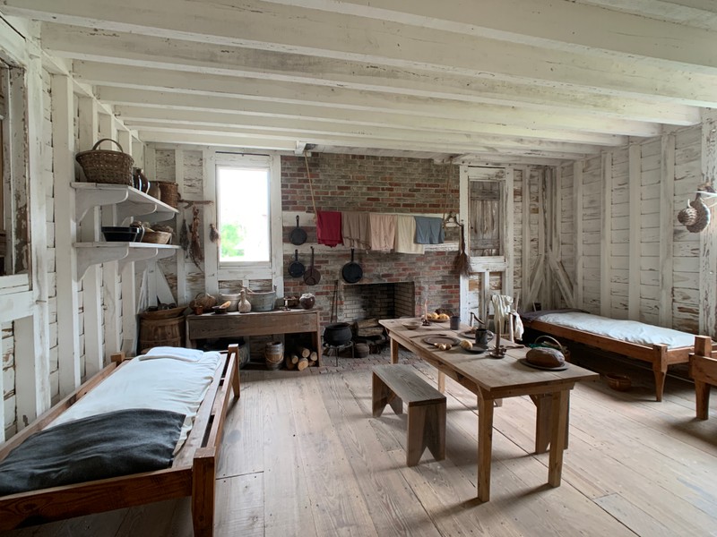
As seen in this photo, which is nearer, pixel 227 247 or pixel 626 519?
pixel 626 519

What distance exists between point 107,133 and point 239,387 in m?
2.64

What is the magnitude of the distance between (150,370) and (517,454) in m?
2.68

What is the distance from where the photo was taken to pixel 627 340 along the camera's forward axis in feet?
11.9

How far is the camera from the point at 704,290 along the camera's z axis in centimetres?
374

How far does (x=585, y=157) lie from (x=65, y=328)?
624 centimetres

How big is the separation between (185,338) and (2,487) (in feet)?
8.93

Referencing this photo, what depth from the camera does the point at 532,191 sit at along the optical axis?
568cm

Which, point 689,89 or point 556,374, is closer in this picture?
point 556,374

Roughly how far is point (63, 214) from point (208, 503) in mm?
2086

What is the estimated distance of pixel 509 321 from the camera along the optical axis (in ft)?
10.0

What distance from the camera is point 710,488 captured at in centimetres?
211

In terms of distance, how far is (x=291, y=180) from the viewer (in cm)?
469

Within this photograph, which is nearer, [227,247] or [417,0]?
[417,0]

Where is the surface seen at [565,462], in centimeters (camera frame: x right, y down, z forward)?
(141, 132, 240)

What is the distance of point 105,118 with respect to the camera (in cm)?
308

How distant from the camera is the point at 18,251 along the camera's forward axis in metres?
1.99

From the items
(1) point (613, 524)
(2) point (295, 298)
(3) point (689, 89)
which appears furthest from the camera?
(2) point (295, 298)

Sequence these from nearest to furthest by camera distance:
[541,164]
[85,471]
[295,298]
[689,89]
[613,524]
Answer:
[85,471] < [613,524] < [689,89] < [295,298] < [541,164]

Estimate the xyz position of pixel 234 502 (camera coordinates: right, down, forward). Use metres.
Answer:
(-0.72, 1.36, 2.05)

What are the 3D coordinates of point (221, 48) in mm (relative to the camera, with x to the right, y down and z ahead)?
(-912, -1468, 2352)

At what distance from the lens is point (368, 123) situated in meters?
3.45

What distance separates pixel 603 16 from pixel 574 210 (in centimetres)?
367
